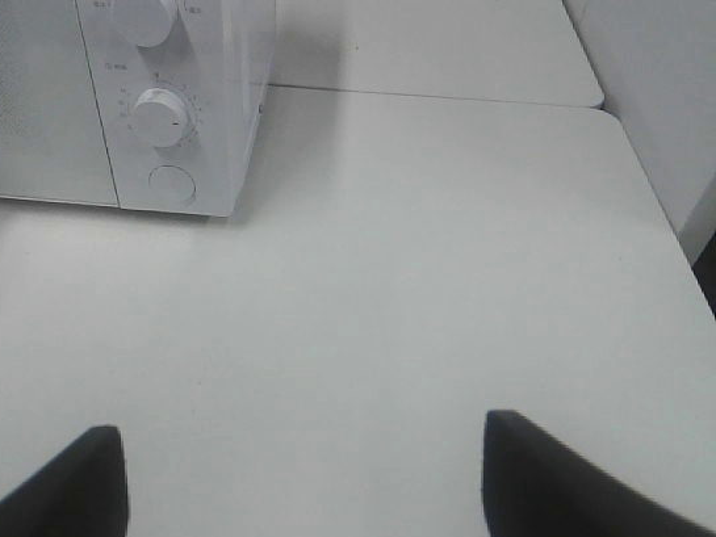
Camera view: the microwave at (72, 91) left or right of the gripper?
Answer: left
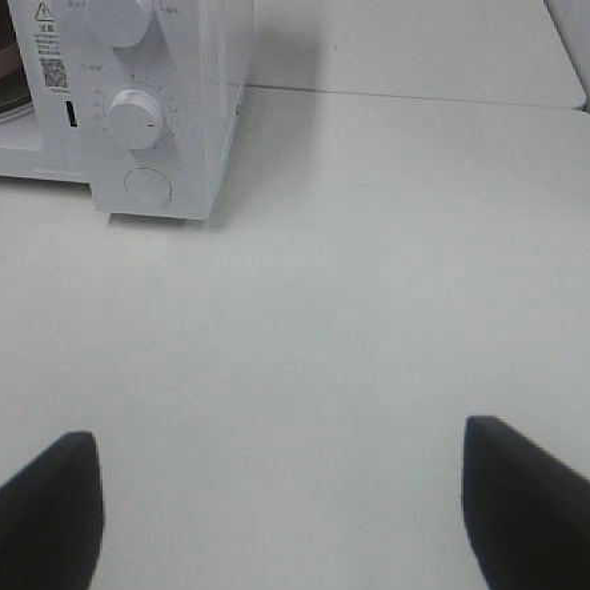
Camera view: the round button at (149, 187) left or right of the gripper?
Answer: left
